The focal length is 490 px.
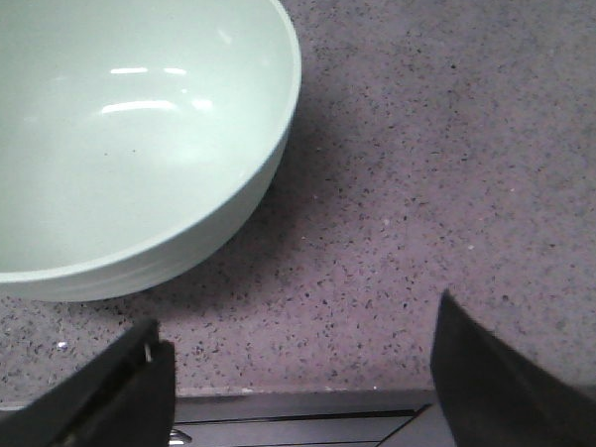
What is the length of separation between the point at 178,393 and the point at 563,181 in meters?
0.25

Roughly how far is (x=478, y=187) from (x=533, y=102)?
0.08 meters

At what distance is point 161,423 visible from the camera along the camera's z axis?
0.11 m

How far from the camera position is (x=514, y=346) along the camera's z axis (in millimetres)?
248

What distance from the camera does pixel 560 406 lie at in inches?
2.92

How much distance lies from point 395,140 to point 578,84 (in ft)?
0.45

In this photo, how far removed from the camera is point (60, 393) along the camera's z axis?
8.1 cm

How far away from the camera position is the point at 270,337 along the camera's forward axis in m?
0.25

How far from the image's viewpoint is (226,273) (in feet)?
0.88

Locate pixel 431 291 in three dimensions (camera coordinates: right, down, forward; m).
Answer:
(0.071, 0.036, 0.262)

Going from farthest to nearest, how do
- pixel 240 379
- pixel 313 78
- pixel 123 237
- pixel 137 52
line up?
pixel 313 78
pixel 137 52
pixel 123 237
pixel 240 379

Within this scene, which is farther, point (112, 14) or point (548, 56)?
point (548, 56)

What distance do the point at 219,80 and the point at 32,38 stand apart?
107mm

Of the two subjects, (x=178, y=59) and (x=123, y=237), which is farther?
(x=178, y=59)

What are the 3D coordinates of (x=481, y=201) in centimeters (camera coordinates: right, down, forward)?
(10.8, -1.3, 29.0)

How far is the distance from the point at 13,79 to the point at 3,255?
0.353ft

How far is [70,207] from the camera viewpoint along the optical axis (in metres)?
0.28

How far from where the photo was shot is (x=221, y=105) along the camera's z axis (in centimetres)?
29.5

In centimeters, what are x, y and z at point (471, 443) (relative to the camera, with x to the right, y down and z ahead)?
(3.3, 4.2, 9.6)

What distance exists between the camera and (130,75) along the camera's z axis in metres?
0.30

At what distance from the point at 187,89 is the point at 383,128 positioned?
127 millimetres

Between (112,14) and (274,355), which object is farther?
(112,14)

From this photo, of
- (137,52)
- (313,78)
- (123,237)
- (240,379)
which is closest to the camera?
(240,379)
